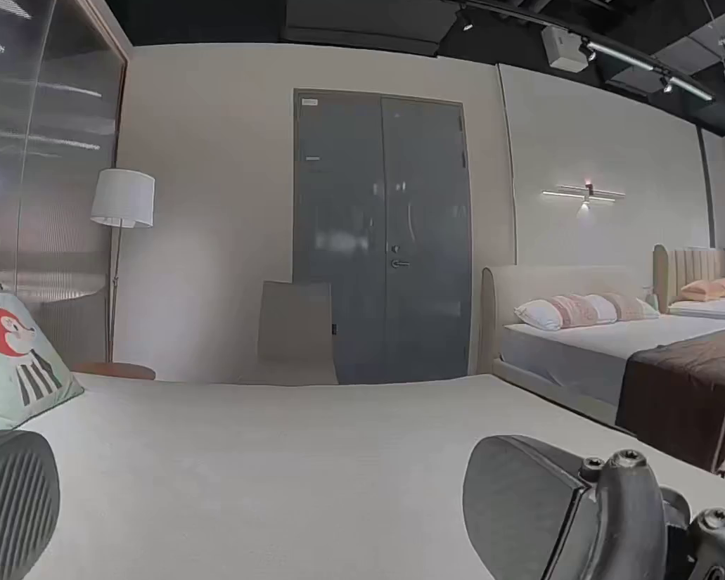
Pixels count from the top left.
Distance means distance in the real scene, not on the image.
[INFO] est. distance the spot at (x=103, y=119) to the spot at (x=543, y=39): 165in
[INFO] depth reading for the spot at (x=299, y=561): 18in
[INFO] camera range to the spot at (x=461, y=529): 22in
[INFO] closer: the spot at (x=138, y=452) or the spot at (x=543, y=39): the spot at (x=138, y=452)
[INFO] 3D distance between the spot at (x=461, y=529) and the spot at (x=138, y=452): 25in
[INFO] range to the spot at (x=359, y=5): 94in
